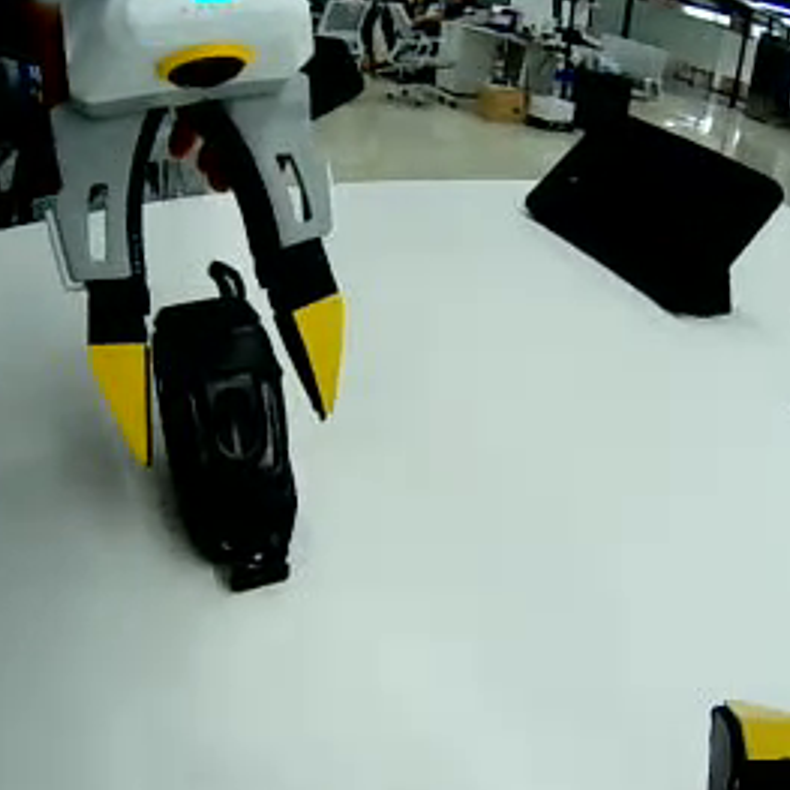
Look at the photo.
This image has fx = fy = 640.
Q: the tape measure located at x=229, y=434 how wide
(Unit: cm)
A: 4.6 cm
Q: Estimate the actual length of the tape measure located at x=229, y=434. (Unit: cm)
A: 11.1 cm
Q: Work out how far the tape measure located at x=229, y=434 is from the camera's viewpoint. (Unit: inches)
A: 8.8 in
